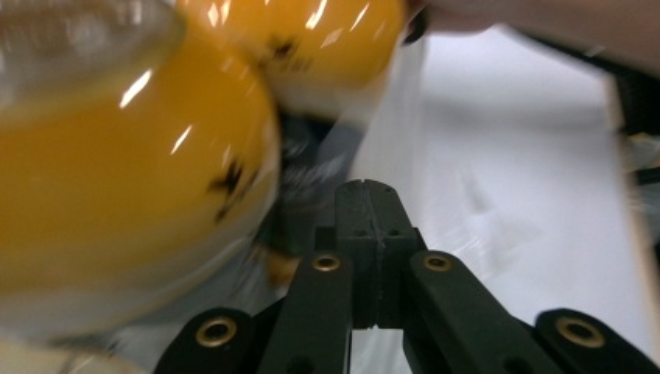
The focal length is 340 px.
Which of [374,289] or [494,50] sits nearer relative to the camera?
[374,289]

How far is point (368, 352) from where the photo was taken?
153 mm

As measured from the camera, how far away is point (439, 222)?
0.668 feet

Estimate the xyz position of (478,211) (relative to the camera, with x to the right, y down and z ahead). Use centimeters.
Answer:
(9.3, 1.5, 21.2)

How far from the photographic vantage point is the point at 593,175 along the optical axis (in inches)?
9.56

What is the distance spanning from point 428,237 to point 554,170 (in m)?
0.12

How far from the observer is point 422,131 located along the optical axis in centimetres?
25.4

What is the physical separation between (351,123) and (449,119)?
0.628 ft

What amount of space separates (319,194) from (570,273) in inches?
6.81

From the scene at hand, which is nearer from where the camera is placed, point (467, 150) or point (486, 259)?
point (486, 259)

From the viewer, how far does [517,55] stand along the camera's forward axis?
34.5cm

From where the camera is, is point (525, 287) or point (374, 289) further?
point (525, 287)

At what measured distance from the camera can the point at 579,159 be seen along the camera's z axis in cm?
25.2

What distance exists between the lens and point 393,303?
0.265ft

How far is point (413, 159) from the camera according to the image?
0.23m

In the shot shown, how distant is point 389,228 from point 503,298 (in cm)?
13.1

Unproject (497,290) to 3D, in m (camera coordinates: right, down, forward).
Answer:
(0.089, 0.055, 0.180)

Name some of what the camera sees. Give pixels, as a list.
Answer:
- blurred orange bottle [117, 194]
